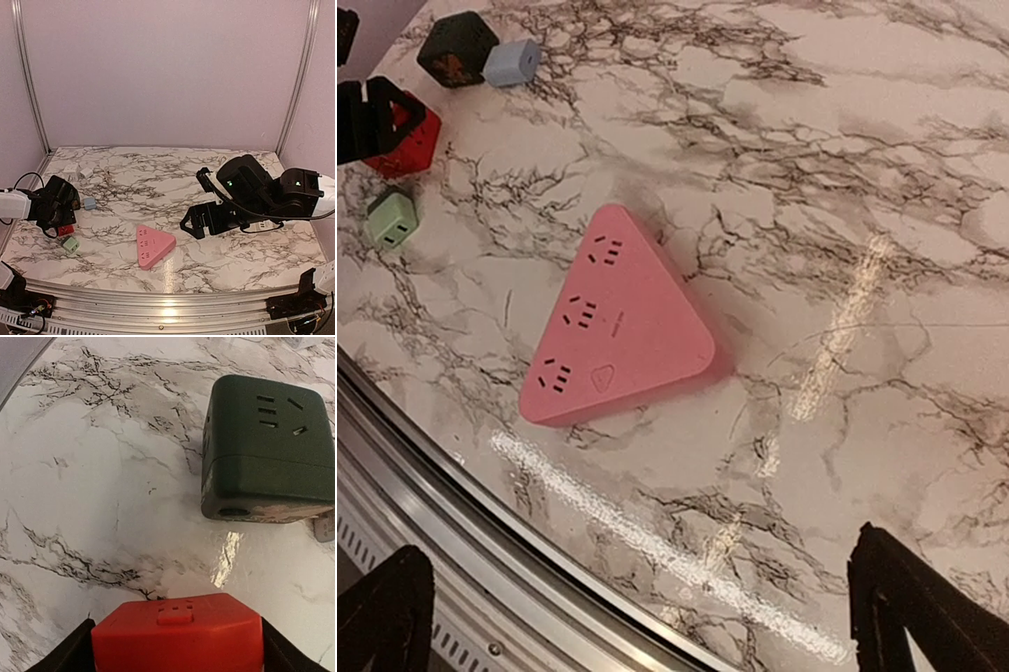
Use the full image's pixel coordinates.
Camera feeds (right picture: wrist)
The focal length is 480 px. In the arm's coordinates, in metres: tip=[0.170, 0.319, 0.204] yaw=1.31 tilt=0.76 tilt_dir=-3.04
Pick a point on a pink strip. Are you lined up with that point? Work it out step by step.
Pink strip: at (614, 315)
Spot straight below the gripper: (737, 493)
Offset right in the image ~ -0.062 m
Offset up in the image ~ 0.107 m
Image right, in the arm's axes = (cos(yaw), sin(yaw)) = (cos(1.31), sin(1.31)) = (0.258, 0.966)
Image up, in the arm's axes = (-sin(yaw), cos(yaw)) = (-0.966, 0.258)
Move = offset right * image right + offset up * image up = -0.062 * (0.258, 0.966) + 0.107 * (-0.966, 0.258) = (-0.119, -0.032) m
New position = tip + move = (0.170, 0.319) + (-0.119, -0.032) = (0.051, 0.287) m
Length of the move = sqrt((-0.119)**2 + (-0.032)**2) = 0.123 m
Lined up (within 0.02 m)? 0.123 >= 0.02, so no
